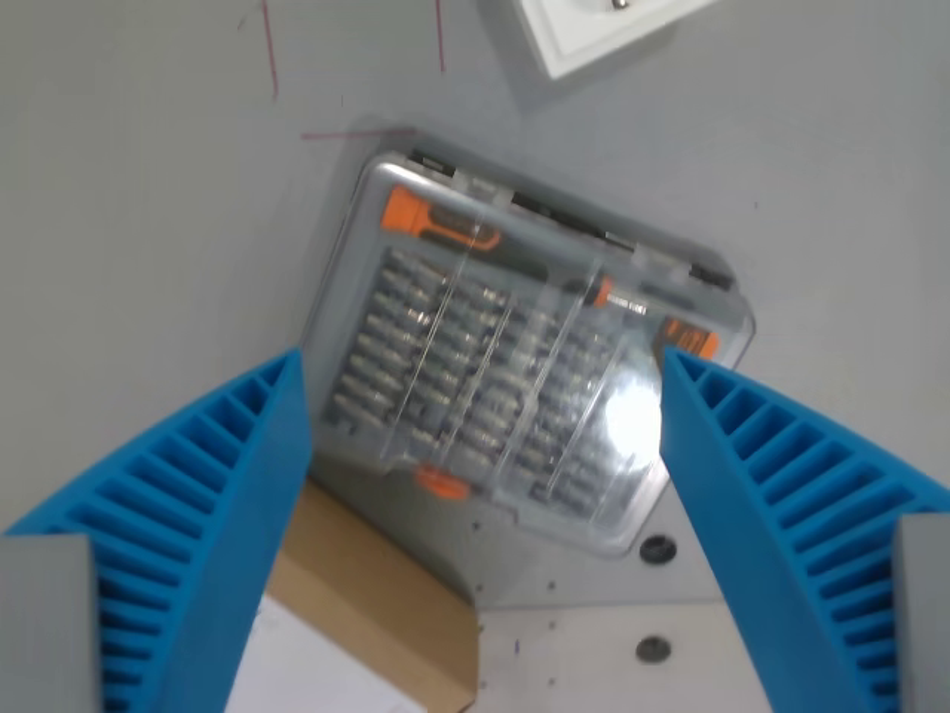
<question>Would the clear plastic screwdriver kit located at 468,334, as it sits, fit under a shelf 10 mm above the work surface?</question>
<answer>No.</answer>
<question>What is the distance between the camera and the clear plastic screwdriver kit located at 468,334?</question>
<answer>375 mm.</answer>
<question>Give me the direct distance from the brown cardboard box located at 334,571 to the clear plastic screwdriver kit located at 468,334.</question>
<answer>115 mm.</answer>
